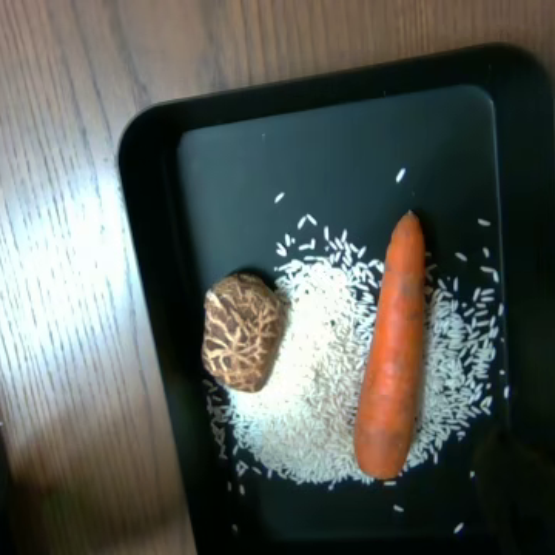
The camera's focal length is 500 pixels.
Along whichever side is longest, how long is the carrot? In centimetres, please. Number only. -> 13.0
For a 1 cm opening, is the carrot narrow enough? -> No
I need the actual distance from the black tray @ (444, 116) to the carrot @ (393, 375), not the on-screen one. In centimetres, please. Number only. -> 12.8
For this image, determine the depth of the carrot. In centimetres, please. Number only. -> 25.0
